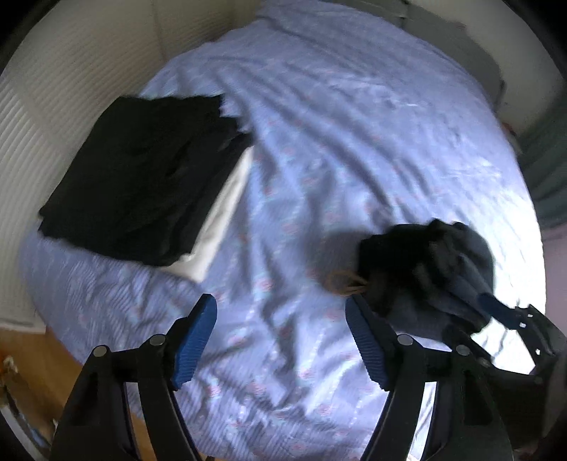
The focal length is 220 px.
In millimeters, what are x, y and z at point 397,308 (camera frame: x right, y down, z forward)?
(138, 82, 224)

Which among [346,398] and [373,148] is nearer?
[346,398]

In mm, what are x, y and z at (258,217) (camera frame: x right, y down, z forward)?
(-31, -31, 303)

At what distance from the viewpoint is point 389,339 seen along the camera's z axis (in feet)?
0.237

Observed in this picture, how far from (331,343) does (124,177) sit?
336 mm

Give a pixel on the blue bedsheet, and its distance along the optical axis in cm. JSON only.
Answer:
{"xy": [354, 124], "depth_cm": 37.5}

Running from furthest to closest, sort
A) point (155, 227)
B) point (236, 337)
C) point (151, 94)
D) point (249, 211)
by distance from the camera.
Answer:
1. point (151, 94)
2. point (249, 211)
3. point (236, 337)
4. point (155, 227)

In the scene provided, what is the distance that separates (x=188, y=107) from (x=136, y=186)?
0.464ft

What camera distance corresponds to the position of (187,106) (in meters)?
0.256

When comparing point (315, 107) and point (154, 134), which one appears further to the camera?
point (315, 107)

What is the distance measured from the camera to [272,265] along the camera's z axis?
11.11 inches

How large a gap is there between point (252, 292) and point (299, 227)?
4.23 inches

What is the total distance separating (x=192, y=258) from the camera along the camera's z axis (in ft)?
0.851

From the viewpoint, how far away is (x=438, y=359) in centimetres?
6.0

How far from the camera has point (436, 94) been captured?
52.4 centimetres

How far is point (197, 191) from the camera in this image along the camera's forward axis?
0.242m

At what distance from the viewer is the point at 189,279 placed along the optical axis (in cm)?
26.6

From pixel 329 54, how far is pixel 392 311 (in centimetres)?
77.0
